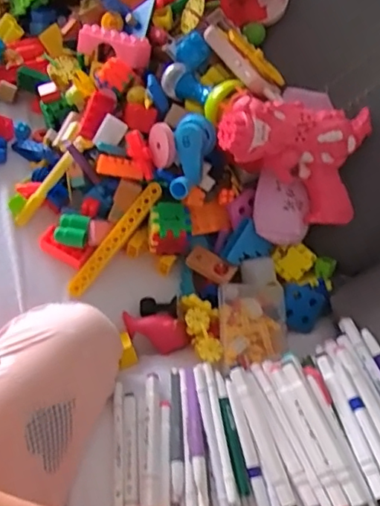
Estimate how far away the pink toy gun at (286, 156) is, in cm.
63.9
